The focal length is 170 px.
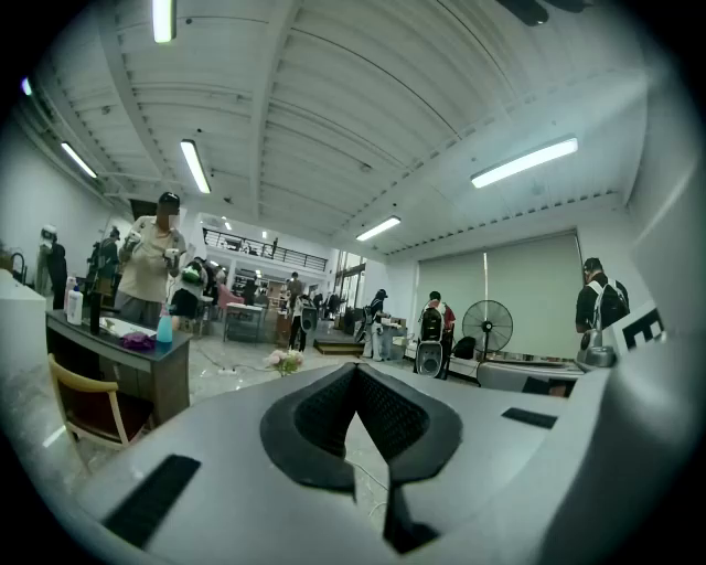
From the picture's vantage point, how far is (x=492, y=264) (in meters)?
2.709

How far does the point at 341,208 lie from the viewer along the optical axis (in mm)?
2940

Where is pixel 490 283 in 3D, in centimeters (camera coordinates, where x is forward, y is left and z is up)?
(270.8, -264.6, -4.2)

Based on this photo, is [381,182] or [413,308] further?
[413,308]

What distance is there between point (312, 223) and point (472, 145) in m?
3.283

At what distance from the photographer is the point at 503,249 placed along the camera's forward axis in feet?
8.336

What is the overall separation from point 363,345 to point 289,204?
11.936 feet

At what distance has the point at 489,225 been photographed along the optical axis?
257.2 centimetres

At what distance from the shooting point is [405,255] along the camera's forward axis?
449.7 centimetres

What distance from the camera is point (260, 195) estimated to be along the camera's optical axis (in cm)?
269.5

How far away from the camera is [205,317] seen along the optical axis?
9.386 ft

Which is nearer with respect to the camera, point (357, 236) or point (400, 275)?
point (357, 236)

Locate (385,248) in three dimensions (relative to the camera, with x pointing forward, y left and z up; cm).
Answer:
(466.2, -90.0, 91.9)

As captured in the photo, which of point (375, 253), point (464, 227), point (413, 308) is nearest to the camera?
point (464, 227)

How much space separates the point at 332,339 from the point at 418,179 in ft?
12.735

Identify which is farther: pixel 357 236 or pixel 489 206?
pixel 357 236

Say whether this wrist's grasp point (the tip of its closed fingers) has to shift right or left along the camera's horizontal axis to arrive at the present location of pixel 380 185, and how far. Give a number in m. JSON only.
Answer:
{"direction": "right", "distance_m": 0.372}

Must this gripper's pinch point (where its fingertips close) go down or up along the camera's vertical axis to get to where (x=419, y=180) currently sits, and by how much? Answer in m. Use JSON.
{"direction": "up", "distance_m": 1.413}

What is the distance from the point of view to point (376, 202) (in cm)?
263.3

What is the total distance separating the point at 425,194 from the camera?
223.1 cm

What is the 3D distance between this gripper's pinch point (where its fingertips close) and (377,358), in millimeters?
3725

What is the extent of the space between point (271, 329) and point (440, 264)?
4219 mm

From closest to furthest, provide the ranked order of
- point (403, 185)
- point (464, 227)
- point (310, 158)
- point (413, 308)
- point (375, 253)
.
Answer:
point (310, 158) → point (403, 185) → point (464, 227) → point (413, 308) → point (375, 253)

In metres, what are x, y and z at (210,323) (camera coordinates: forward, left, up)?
(2.824, 3.048, -0.914)

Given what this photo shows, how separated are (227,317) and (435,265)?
4.820 meters

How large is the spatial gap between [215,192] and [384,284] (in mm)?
4894

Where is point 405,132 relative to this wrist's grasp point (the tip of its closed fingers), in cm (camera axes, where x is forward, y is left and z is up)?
(122.5, -51.9, 157.5)
